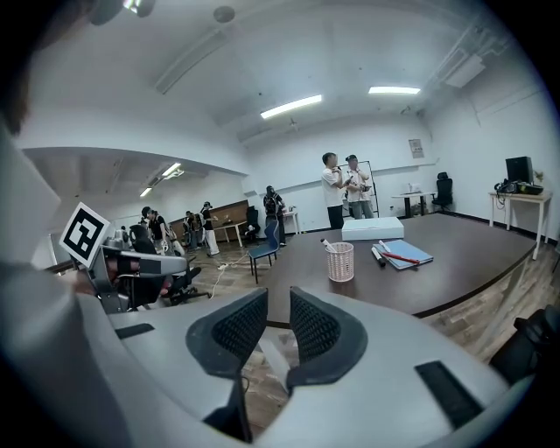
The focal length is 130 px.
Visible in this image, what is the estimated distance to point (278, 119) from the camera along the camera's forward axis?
9.564 ft

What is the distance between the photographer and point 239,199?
13.944 feet

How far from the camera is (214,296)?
158.9 centimetres

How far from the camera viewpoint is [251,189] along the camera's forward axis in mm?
3878

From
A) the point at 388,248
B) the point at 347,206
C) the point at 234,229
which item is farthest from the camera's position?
the point at 234,229

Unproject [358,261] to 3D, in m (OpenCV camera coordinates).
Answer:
(0.303, 0.150, 0.447)

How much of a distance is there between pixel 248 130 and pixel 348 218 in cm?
362.5

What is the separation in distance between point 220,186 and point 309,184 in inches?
119.78

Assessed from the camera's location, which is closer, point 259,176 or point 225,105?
point 225,105

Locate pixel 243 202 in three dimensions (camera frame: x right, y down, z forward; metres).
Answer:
(-1.133, -0.628, 4.206)

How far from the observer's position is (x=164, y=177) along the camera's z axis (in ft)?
11.22

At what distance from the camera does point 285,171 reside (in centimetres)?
367.1

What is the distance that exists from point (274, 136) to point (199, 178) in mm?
3244

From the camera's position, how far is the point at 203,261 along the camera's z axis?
315.8cm

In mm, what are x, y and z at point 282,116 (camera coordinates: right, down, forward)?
(96, -2667, 2838)

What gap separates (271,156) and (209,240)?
3.06 m

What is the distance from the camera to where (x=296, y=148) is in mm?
3458

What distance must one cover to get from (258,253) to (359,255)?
1515mm

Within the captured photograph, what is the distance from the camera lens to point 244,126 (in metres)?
3.00

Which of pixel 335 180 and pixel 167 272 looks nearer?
pixel 167 272

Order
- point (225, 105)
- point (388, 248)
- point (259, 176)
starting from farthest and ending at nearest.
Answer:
point (259, 176)
point (225, 105)
point (388, 248)

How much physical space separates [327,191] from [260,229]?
100.73 inches

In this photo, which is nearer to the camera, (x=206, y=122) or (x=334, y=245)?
(x=334, y=245)
